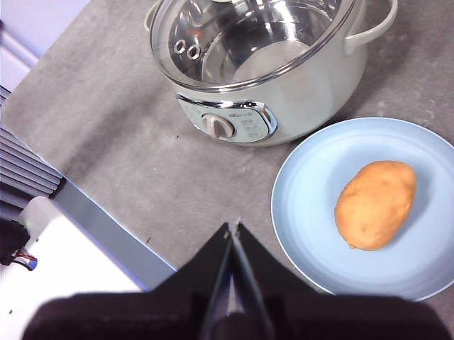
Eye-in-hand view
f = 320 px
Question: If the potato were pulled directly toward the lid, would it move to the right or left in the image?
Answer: left

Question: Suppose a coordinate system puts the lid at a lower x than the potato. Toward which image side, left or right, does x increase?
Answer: right

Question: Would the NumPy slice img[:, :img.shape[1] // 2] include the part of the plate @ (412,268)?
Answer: no

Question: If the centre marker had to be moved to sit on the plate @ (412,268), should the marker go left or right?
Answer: right

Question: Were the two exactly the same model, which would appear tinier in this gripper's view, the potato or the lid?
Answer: the lid

